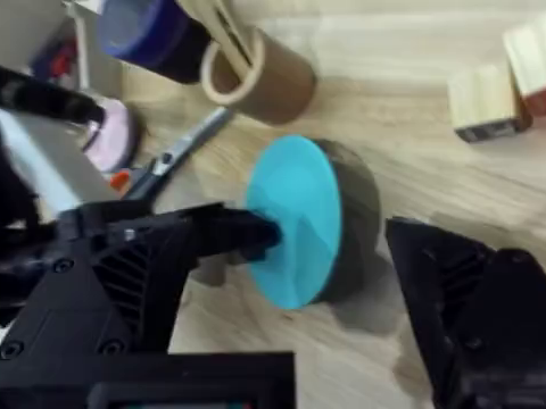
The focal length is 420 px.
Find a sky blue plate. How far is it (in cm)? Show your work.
Location: (295, 197)
Opposite edges: (288, 136), (301, 306)
Apparent size = sqrt((301 - 288)**2 + (306 - 136)**2) = 170 px
Actual size ~ 11.1 cm
Depth = focal length * actual size / apparent size = 420 * 11.1 / 170 = 27.4 cm
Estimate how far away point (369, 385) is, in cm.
24.9
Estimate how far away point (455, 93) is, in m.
0.215
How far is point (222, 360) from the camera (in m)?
0.103
